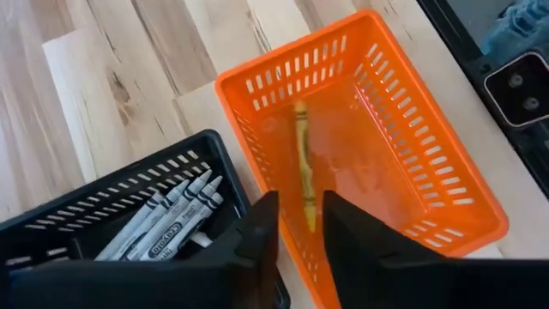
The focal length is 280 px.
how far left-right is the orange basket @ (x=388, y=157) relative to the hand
Right 7.4 cm
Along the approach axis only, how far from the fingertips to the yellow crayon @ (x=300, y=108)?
Around 11.4 cm
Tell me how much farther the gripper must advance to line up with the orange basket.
Around 10.0 cm
